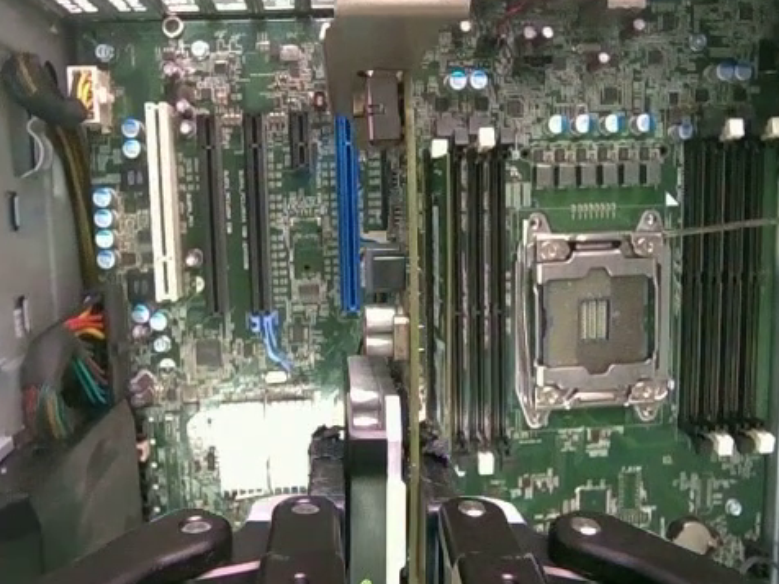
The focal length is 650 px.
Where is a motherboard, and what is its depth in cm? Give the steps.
Location: (596, 139)
Endpoints: (114, 282), (770, 267)
Size in pixels = √((770 − 114)² + (282 − 267)²) = 656 px
Actual size ≈ 31.0 cm
Distance = focal length × actual size / size in pixels = 650 × 31.0 / 656 = 30.7 cm
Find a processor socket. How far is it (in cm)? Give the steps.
Location: (593, 306)
Endpoints: (591, 234), (594, 405)
Size in pixels = √((594 − 591)² + (405 − 234)²) = 171 px
Actual size ≈ 8.2 cm
Distance = focal length × actual size / size in pixels = 650 × 8.2 / 171 = 31.2 cm
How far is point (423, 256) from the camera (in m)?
0.299
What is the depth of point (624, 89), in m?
0.297
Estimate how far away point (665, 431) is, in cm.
31.5
